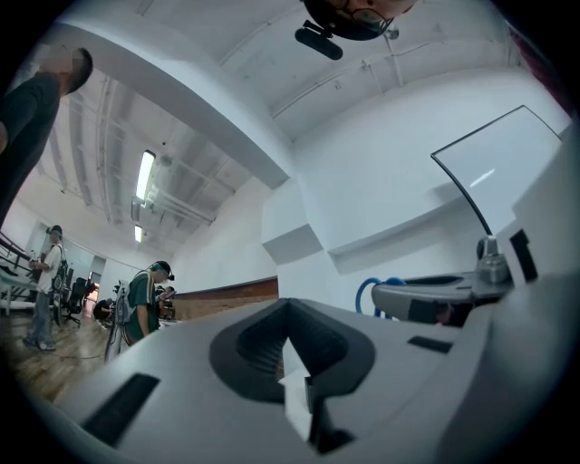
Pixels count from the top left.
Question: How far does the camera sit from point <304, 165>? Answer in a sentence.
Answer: Measured from the camera, point <304, 165> is 138.2 cm away.

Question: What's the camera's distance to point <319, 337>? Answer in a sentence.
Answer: The depth of point <319, 337> is 7.1 cm.

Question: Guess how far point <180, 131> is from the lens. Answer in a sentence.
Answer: Measured from the camera, point <180, 131> is 143.5 cm away.

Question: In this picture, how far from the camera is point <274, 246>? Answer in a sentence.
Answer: In this image, the depth of point <274, 246> is roughly 97.4 cm.

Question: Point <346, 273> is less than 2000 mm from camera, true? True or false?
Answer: True

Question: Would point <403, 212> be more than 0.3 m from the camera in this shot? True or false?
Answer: True

